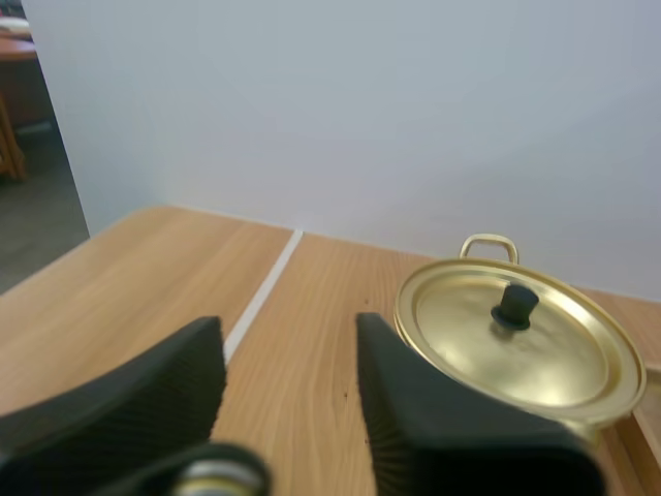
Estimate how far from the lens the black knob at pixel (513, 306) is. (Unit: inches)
Around 10.9 in
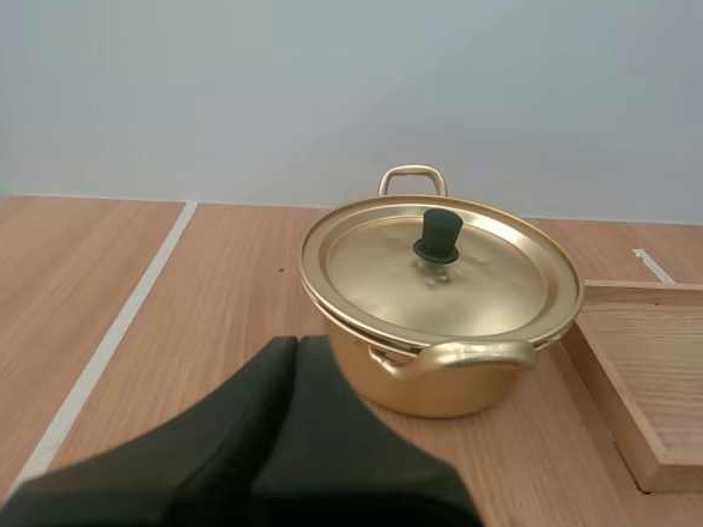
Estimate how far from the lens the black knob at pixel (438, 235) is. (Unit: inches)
Around 10.7 in
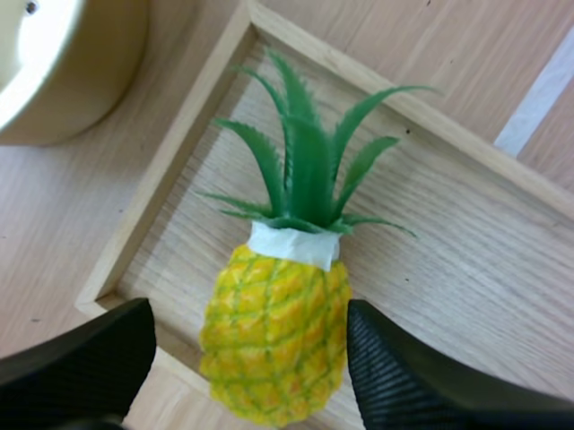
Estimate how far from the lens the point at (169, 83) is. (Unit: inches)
Around 6.8 in
